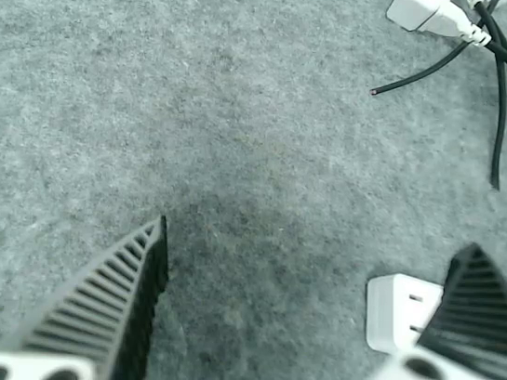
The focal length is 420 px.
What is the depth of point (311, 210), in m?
0.19
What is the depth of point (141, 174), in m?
0.18
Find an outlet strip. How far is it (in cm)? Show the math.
Pixel: (403, 310)
Endpoints: (385, 352), (408, 275)
Span in the image = √((408 - 385)² + (352 - 275)²) = 80 px
Actual span ≈ 3.1 cm
Depth = focal length × actual span / span in the image = 420 × 3.1 / 80 = 16.3 cm
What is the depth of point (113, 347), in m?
0.08
